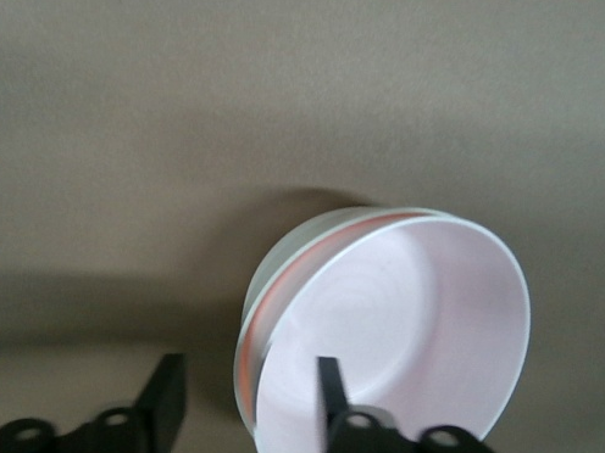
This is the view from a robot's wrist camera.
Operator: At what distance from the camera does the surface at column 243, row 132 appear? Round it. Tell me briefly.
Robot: Roughly 7 in from the viewpoint.
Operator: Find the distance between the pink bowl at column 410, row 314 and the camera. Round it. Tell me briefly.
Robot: Roughly 8 in.
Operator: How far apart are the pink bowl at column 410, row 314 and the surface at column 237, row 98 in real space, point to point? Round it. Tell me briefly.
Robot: Roughly 5 in.
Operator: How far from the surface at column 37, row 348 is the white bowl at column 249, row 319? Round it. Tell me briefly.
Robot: 4 in
